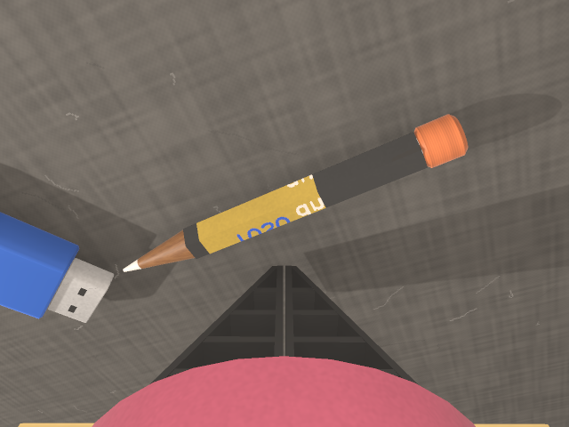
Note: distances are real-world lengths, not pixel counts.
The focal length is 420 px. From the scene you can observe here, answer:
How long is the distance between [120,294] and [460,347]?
116 millimetres

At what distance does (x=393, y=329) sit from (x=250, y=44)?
0.102 m

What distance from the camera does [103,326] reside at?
0.454 ft

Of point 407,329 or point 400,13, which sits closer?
point 400,13

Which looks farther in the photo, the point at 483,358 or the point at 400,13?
the point at 483,358

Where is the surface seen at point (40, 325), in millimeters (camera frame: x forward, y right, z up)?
(138, -80, -36)

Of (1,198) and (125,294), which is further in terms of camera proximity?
(125,294)

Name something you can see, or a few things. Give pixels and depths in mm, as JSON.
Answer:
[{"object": "pencil", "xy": [315, 192], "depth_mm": 98}, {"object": "plug", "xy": [46, 273], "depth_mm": 110}]

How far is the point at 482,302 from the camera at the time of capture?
134mm

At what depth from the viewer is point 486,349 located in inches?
5.86

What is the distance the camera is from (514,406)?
0.172 meters

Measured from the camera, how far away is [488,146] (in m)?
0.101

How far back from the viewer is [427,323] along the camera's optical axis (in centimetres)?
14.0

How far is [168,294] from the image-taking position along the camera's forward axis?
0.427 ft

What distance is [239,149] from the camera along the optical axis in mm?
101

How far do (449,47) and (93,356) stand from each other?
14.5 centimetres

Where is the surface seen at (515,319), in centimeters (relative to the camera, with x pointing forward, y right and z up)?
(14.0, 7.6, -3.5)

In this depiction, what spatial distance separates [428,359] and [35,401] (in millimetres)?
151
